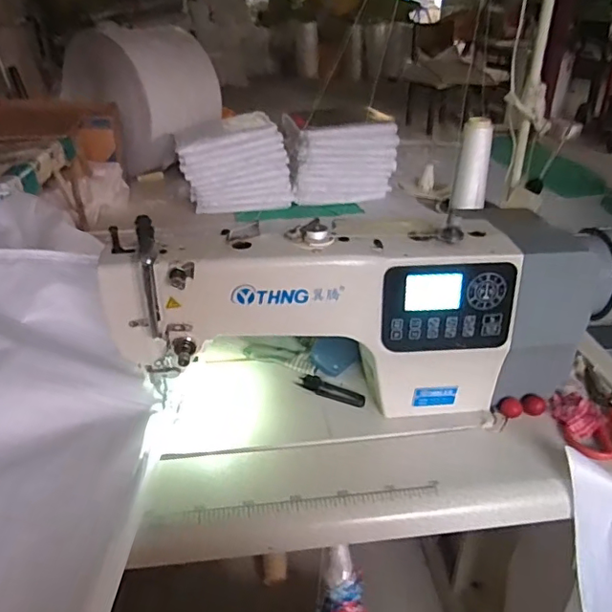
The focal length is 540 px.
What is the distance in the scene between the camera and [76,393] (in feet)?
2.210

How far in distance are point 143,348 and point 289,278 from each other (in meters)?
0.187

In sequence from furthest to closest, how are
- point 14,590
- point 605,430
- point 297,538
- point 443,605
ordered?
point 443,605
point 605,430
point 297,538
point 14,590

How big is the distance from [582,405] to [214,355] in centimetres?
50.1

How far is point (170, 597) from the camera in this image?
121.3 cm

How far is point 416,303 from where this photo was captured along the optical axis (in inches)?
23.95

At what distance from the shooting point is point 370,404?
0.707 m

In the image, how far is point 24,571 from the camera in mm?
498

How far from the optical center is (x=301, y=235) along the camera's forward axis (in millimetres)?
612

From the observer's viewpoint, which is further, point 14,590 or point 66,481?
point 66,481

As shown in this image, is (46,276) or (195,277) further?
(46,276)

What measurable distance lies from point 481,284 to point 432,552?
925mm

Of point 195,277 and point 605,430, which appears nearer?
point 195,277

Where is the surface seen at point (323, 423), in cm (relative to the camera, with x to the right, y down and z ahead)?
(2.2, 14.7, 68.1)

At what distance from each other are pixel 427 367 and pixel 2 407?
1.686ft

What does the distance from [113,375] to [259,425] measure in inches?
7.99

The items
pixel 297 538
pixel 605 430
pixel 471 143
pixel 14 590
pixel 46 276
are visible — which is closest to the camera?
pixel 14 590

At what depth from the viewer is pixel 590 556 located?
0.614 m

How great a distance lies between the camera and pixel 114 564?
511 mm

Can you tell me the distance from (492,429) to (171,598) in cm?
90.2

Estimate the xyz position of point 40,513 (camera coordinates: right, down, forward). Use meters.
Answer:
(-0.267, 0.209, 0.548)

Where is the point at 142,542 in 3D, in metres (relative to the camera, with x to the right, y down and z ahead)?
(-0.163, 0.237, 0.544)

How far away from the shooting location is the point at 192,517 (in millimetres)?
567
